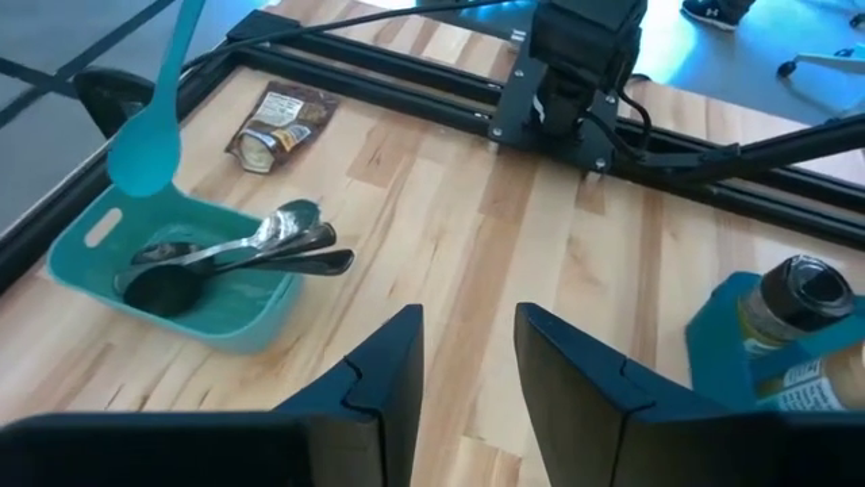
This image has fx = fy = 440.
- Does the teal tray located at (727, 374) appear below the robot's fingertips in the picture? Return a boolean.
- true
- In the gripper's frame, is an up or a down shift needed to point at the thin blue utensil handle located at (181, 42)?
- up
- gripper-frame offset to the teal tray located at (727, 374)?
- right by 7.4 in, down by 5.0 in, forward by 6.0 in
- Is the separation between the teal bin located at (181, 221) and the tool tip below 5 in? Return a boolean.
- false
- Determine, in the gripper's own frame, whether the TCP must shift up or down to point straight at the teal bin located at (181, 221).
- down
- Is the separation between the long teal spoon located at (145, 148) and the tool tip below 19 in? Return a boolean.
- true
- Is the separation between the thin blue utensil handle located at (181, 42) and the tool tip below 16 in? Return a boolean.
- true
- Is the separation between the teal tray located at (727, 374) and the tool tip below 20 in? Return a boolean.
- true
